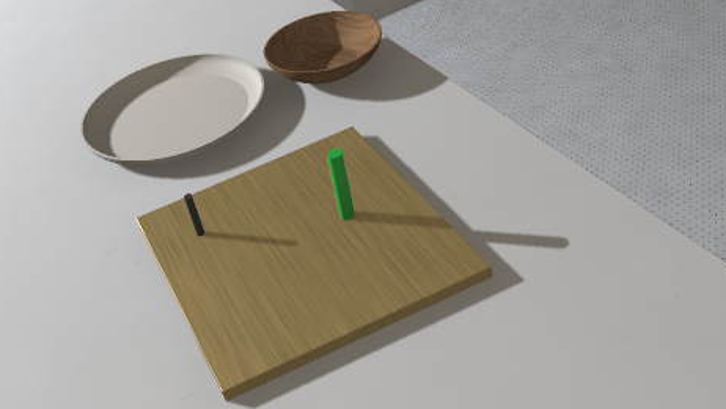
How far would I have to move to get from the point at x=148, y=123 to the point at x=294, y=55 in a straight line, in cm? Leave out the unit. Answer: 14
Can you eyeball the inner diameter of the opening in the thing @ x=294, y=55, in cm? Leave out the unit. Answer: 10
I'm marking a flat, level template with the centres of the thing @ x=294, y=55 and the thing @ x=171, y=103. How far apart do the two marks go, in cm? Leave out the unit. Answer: 13
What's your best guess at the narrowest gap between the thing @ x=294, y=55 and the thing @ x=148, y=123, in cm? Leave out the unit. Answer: 1
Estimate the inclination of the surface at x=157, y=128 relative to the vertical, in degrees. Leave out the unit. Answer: 90
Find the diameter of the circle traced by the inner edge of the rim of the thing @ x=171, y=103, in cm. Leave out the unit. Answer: 15
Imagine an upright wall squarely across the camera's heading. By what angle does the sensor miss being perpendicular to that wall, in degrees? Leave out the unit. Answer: 52
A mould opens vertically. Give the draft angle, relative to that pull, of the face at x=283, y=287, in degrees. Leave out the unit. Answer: 90
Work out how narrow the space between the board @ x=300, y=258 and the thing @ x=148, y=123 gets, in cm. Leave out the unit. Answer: 4
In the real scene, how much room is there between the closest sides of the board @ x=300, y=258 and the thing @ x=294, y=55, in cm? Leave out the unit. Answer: 6
